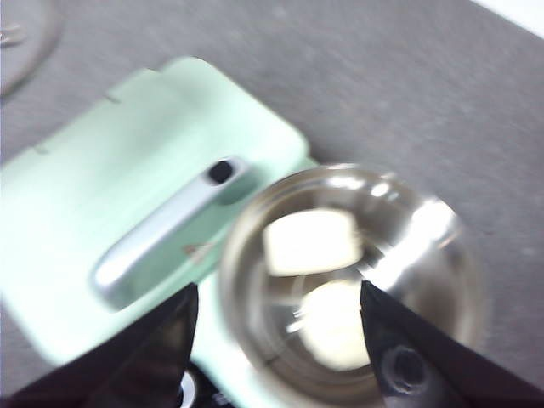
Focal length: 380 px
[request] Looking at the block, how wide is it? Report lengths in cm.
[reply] That'd be about 4 cm.
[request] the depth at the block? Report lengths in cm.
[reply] 25 cm, roughly.
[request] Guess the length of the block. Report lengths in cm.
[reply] It's about 7 cm long.
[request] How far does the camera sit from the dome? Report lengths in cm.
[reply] About 23 cm from the camera.
